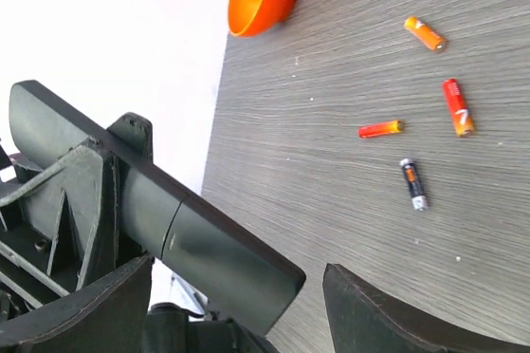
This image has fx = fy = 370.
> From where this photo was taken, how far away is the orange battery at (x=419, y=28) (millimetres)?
Roughly 281 millimeters.
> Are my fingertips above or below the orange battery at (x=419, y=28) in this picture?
The fingertips appear below the orange battery at (x=419, y=28) in the picture.
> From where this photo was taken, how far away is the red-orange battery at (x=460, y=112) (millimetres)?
Roughly 247 millimeters.
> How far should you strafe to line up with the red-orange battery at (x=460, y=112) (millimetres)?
It comes to 148 millimeters to the right.
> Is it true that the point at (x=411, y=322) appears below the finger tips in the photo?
Yes.
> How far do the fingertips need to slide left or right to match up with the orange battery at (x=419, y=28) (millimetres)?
137 millimeters to the right or so.
